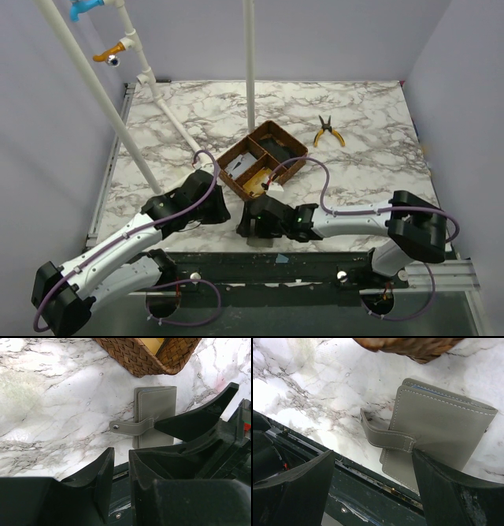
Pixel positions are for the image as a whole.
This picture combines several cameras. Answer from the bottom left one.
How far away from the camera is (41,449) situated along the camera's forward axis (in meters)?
0.206

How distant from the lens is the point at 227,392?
7.06 inches

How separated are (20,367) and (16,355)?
1.2cm

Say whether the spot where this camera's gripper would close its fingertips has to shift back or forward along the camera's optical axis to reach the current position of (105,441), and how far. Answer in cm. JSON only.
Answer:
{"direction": "forward", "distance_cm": 9.4}

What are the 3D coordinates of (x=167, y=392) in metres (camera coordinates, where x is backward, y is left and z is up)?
(-0.261, -0.070, 0.071)

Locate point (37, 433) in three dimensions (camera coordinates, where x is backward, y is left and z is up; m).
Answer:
(-0.198, 0.116, 0.001)

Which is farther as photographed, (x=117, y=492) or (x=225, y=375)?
(x=225, y=375)

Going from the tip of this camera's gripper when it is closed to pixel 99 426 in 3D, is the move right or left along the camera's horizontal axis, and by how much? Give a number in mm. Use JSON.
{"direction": "left", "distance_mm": 34}

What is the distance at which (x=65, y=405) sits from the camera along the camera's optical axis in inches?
7.97

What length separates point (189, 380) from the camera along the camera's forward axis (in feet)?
0.908

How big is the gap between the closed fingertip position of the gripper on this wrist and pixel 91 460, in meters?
0.108

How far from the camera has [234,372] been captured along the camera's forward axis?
1.057 ft

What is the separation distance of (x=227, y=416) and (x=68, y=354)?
35.5 centimetres

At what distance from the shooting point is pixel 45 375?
0.600 ft

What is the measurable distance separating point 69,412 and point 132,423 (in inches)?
3.79

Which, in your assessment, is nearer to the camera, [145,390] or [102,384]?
[102,384]

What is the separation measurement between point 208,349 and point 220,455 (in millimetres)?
244

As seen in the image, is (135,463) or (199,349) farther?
(199,349)

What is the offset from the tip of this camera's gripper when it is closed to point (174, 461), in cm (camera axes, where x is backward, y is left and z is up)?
(-0.8, -5.5, -1.0)

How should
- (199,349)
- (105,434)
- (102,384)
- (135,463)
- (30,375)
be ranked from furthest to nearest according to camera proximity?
(199,349), (105,434), (102,384), (30,375), (135,463)

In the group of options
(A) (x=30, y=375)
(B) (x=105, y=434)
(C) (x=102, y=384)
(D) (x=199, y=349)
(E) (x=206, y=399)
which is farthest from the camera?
(E) (x=206, y=399)

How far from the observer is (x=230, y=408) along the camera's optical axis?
352 mm

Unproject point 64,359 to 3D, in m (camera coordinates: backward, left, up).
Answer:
(-0.186, 0.076, 0.091)

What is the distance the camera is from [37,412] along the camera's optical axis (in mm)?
191

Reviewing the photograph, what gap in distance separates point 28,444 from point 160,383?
0.704 ft

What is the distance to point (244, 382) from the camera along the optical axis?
34.5 cm

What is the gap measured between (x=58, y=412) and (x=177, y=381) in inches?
7.85
